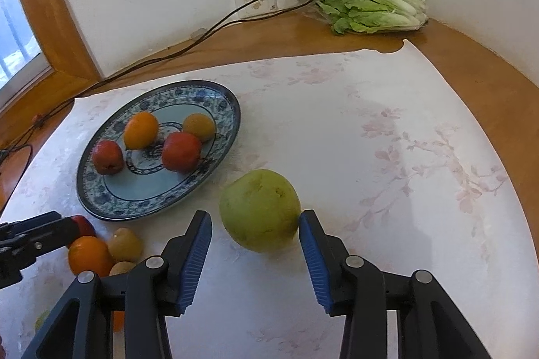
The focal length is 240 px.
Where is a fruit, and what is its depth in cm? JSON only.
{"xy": [259, 206], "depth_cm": 10.3}
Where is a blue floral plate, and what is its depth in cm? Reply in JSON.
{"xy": [144, 189], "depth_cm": 18.3}
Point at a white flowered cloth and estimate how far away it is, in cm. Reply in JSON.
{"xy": [378, 147], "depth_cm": 16.8}
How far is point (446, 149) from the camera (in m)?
0.148
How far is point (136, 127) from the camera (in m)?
0.199
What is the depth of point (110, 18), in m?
0.367
